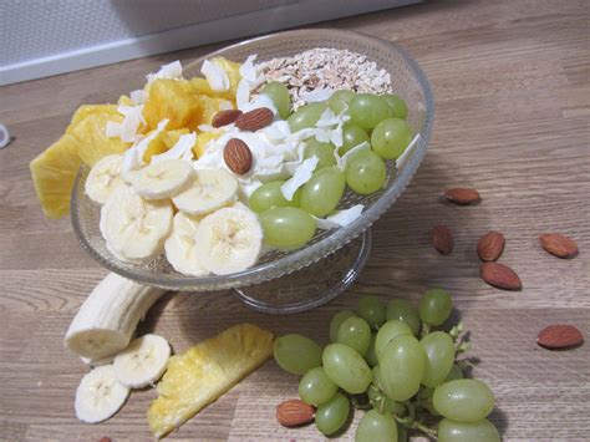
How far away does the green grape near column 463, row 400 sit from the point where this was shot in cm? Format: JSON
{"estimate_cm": 31.1}

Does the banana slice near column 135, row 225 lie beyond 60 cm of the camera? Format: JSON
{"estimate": false}

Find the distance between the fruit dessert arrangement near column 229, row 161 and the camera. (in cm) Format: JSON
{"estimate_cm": 35.4}

